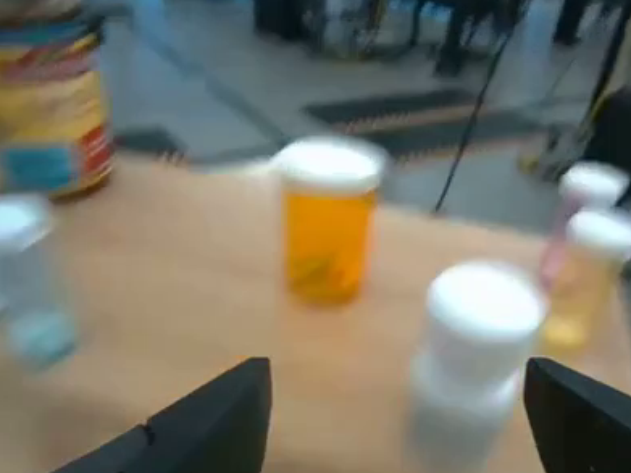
Question: If some code reports x(the small white bottle at (475, 362)) < x(the orange vial at (328, 220)) for this photo, which way across the image, left or right, does its x-axis run? Return JSON.
Answer: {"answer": "left"}

Question: Which border of the image, right or left, is nearer to the small white bottle at (475, 362)? Return JSON.
Answer: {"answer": "right"}

